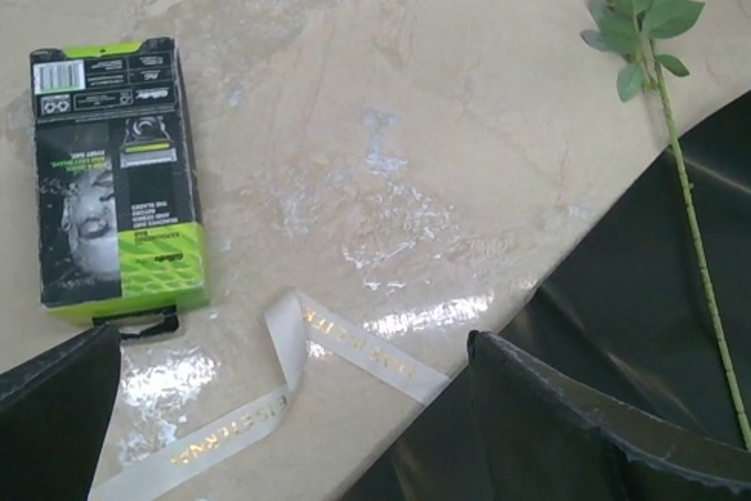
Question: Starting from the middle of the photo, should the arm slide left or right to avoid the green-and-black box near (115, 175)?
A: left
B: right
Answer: B

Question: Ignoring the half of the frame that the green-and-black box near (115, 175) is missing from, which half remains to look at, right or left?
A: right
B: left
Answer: B

